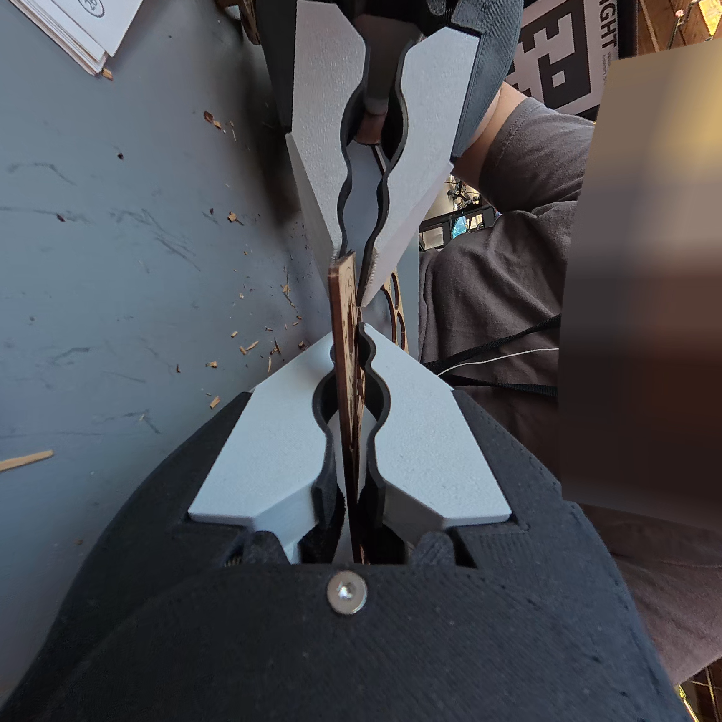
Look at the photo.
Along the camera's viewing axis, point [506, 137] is 36 centimeters out.
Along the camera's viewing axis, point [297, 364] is 11 centimeters out.
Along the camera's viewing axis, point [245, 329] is 13 centimeters out.
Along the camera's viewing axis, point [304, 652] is 4 centimeters out.
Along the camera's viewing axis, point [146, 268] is 10 centimeters out.
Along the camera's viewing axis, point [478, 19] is 12 centimeters out.
